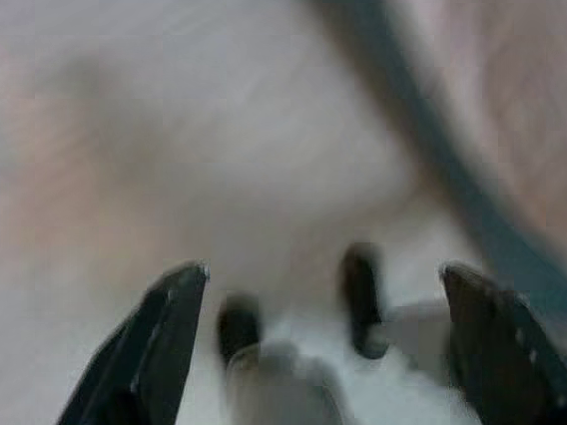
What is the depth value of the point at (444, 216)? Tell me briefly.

In this image, the depth of the point at (444, 216) is roughly 797 mm.

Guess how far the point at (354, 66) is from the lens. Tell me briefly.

The point at (354, 66) sits 829 mm from the camera.

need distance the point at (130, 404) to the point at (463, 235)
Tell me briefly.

A string stretched from the point at (130, 404) to the point at (463, 235) would measure 824 mm.

